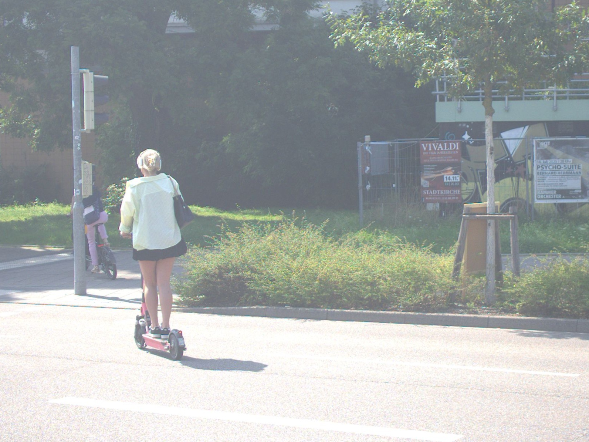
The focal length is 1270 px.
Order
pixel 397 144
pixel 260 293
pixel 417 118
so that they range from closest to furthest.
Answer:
pixel 260 293 → pixel 397 144 → pixel 417 118

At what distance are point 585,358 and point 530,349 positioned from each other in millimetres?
764

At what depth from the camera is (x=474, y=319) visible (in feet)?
46.6

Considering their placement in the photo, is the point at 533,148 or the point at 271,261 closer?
the point at 271,261

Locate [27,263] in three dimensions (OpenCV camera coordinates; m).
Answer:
(-4.80, 0.76, 22.92)

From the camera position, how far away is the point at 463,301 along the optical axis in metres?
15.0

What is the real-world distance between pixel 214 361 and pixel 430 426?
3.65m

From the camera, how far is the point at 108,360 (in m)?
11.6

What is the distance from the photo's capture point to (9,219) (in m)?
33.7

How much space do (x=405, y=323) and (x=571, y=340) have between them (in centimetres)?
215

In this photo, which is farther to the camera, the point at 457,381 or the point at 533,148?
the point at 533,148

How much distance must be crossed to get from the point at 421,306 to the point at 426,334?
0.92 m

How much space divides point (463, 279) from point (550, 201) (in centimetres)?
932

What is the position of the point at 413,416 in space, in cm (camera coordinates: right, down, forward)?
(82, 134, 872)

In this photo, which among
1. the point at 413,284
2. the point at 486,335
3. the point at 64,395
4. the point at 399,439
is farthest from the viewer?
the point at 413,284

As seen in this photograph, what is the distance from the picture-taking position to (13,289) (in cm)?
1905

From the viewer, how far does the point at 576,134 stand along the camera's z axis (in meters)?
24.6

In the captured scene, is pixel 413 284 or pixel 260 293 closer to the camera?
pixel 413 284

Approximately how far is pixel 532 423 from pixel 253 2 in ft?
63.1

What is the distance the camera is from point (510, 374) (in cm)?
1080

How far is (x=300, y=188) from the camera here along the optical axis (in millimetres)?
37381

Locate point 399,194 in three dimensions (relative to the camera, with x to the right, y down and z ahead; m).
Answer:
(2.31, -0.57, 27.81)

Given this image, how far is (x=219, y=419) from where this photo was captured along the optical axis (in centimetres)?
860
